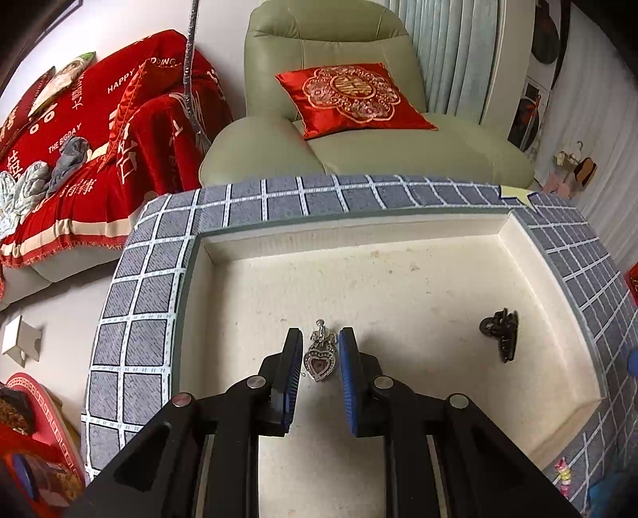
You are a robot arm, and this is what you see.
**Question:** Tell which is farther away: the pale green leather armchair located at 359,140 or the dark red stone located at 318,361.
Options: the dark red stone | the pale green leather armchair
**Answer:** the pale green leather armchair

**Question:** What's the distance from my viewpoint to the red embroidered cushion located at 351,98?
Options: 23 inches | 34 inches | 16 inches
**Answer:** 23 inches

**Question:** The shallow rectangular tray located at 399,247 is how far from the camera?
Options: 8 inches | 4 inches
**Answer:** 8 inches

